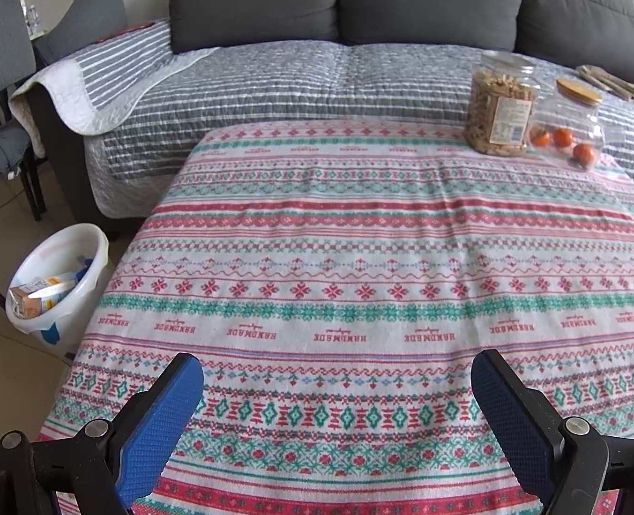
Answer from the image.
Tell me by how much the spot at pixel column 416, row 153 is farther from the camera than the spot at pixel column 273, row 280.
1) 0.132 metres 2) 0.064 metres 3) 0.031 metres 4) 0.274 metres

1

The spot at pixel column 613, row 160 and the spot at pixel column 195, row 68: how much farther off is the second one?
1) 0.330 metres 2) 1.046 metres 3) 1.860 metres 4) 0.588 metres

1

The spot at pixel column 418, row 366 and the spot at pixel column 450, row 240: which one is nearer to the camera?
1) the spot at pixel column 418, row 366 2) the spot at pixel column 450, row 240

1

What depth does the camera see the spot at pixel column 153, row 71 at?
1) 1.391 metres 2) 0.764 metres 3) 2.534 metres 4) 4.614 metres

2

Measure the straight-line distance from the spot at pixel column 195, row 68 to the spot at pixel column 273, row 280.
1) 0.756 metres 2) 0.419 metres

1

Work out how far the spot at pixel column 416, row 153 is from the spot at pixel column 613, row 160.
1) 0.246 metres 2) 0.732 metres 3) 0.424 metres

3

I'd like to know the distance between the spot at pixel column 450, row 240 and the spot at pixel column 153, row 71.
1) 1.782 metres 2) 0.944 metres 3) 0.501 metres

2

